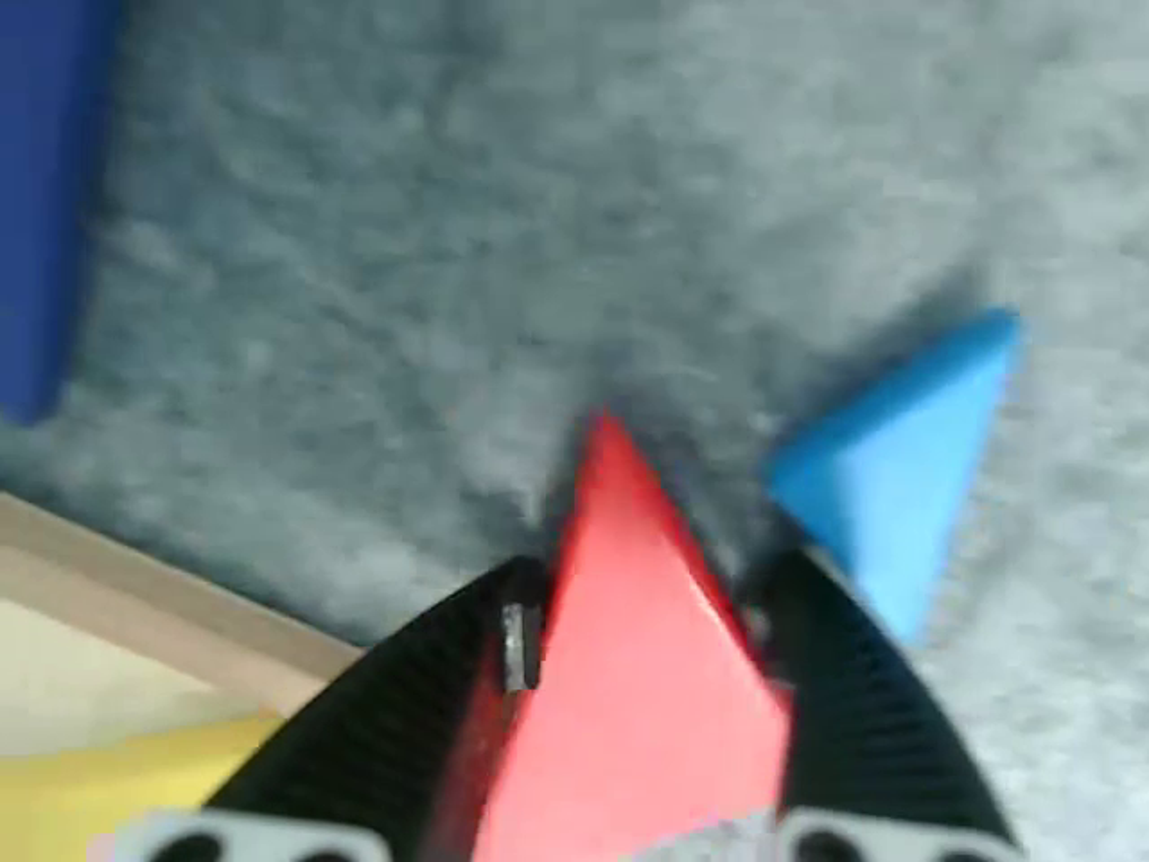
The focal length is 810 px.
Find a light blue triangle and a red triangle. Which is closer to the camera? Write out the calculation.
Light blue triangle: at (875, 480), depth ≈ 10.1 cm
Red triangle: at (652, 731), depth ≈ 12.1 cm
Depths: 10.1 < 12.1
Closer: light blue triangle
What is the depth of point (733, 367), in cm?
10.0
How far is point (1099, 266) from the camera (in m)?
0.092
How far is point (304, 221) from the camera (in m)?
0.094
